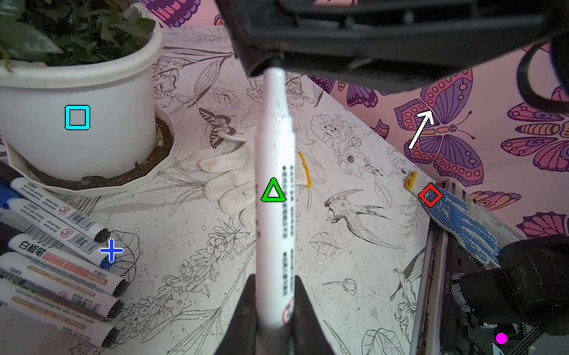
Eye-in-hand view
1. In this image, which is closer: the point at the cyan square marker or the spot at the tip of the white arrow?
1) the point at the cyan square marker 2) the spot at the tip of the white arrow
1
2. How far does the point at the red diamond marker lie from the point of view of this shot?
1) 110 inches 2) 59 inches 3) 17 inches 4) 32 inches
3
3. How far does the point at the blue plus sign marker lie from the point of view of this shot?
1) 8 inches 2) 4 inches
1
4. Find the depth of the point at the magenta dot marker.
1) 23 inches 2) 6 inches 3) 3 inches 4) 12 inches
4
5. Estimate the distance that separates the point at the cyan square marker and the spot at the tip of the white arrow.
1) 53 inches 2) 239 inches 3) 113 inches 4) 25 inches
4
